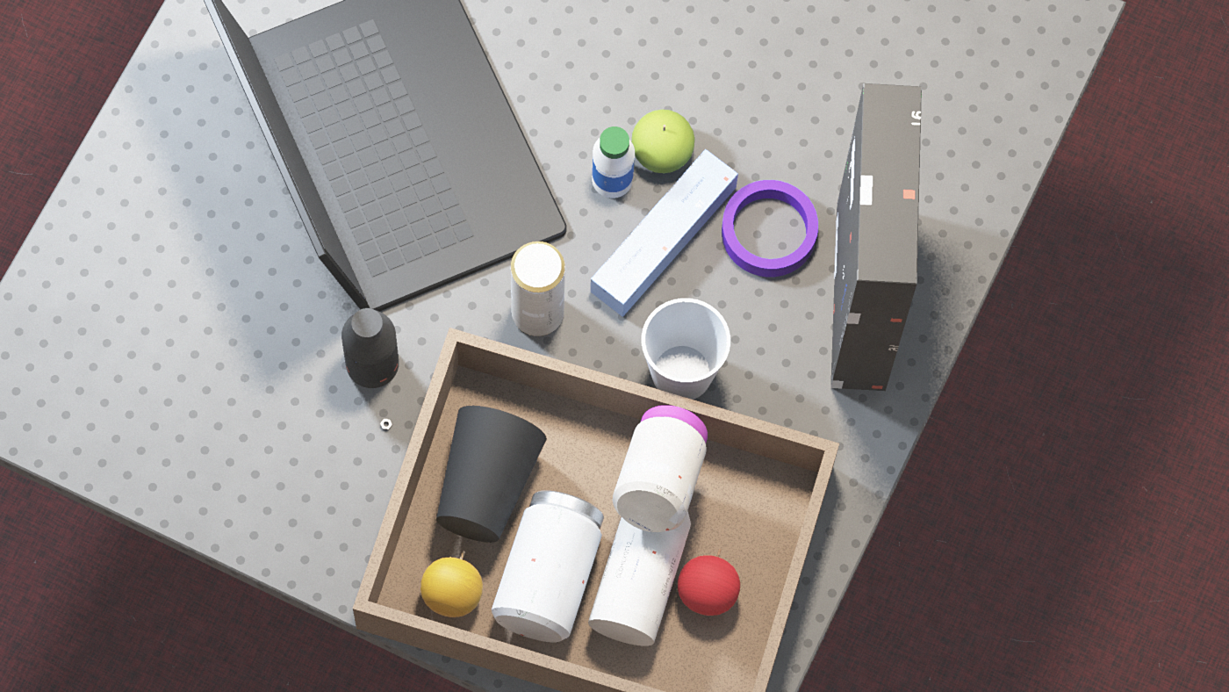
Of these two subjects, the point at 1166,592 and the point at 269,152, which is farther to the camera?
the point at 1166,592

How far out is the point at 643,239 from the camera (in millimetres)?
3494

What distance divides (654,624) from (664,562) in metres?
0.061

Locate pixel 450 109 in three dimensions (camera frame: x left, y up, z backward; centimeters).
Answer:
(16.8, 24.3, -356.6)

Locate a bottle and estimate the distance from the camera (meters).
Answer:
(613, 162), 3.474 meters

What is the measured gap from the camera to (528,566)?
333.3 centimetres

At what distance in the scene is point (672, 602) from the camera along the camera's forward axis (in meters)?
3.403

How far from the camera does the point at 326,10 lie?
3600 millimetres

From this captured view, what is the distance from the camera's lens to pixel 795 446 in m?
3.399

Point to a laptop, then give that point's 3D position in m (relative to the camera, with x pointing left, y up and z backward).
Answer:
[393,143], at (0.226, 0.207, -3.550)

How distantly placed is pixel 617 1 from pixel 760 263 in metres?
0.334

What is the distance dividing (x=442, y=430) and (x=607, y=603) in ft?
0.857

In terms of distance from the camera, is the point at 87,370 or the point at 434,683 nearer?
the point at 87,370

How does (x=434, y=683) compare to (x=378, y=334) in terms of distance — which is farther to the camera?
(x=434, y=683)

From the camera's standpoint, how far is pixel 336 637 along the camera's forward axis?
4191 mm

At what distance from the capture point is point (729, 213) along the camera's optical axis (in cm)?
352.0

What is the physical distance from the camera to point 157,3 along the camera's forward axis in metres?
4.469

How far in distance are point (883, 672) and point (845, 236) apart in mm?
952

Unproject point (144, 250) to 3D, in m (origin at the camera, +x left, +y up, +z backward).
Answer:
(0.477, 0.097, -3.519)
